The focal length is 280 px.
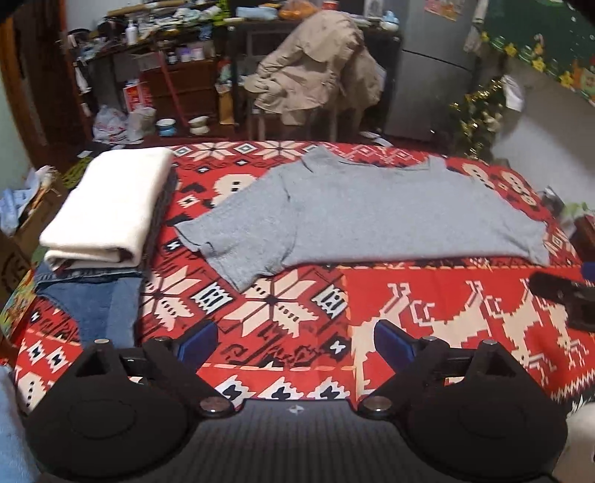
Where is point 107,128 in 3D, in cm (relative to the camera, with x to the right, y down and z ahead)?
(-139.9, -96.9, 152.3)

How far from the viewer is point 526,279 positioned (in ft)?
1.031

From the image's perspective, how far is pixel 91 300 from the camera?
0.252 meters

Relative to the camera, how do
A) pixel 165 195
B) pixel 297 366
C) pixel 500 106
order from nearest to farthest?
pixel 297 366, pixel 165 195, pixel 500 106

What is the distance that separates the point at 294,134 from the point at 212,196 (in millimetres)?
1413

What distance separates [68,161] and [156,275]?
2.062m

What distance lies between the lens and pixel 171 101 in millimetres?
1499

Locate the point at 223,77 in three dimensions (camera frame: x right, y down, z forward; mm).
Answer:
(-466, -1161, 1442)

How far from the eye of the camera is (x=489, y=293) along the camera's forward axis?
30.0 cm

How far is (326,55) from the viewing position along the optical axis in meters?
0.828

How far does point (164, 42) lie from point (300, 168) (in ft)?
5.467

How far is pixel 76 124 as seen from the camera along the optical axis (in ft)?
4.661

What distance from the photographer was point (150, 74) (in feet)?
4.408

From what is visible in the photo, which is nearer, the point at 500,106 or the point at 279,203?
the point at 279,203

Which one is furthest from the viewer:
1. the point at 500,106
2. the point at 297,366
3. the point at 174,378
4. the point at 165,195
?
the point at 500,106

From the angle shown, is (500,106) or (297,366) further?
(500,106)

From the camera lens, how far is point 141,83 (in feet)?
4.695

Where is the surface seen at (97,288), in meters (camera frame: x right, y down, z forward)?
(-0.237, 0.034, 0.266)

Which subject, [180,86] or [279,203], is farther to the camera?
[180,86]

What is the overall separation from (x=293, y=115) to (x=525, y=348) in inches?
71.28

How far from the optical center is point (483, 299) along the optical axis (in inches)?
11.57

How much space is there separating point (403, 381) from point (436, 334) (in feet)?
0.767

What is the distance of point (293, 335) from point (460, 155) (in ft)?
5.085
